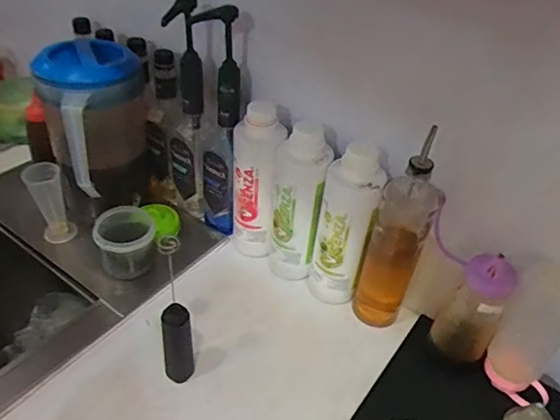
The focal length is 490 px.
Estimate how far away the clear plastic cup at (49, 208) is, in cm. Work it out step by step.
Opposite edges: (35, 163), (66, 242)
Actual size ~ 13.6 cm
Apparent size = sqrt((66 - 35)**2 + (242 - 163)**2) = 85 px
Distance = focal length * actual size / apparent size = 490 * 13.6 / 85 = 78.4 cm
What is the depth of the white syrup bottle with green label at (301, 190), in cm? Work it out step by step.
Opposite edges: (312, 122), (278, 276)
Actual size ~ 23.8 cm
Apparent size = sqrt((312 - 278)**2 + (276 - 122)**2) = 158 px
Distance = focal length * actual size / apparent size = 490 * 23.8 / 158 = 73.8 cm
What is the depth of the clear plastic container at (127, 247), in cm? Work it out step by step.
Opposite edges: (123, 205), (123, 280)
Actual size ~ 11.7 cm
Apparent size = 280 - 205 = 75 px
Distance = focal length * actual size / apparent size = 490 * 11.7 / 75 = 76.4 cm
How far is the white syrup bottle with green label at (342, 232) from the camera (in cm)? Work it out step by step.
Opposite edges: (368, 141), (319, 300)
Actual size ~ 23.9 cm
Apparent size = sqrt((368 - 319)**2 + (300 - 141)**2) = 166 px
Distance = focal length * actual size / apparent size = 490 * 23.9 / 166 = 70.5 cm
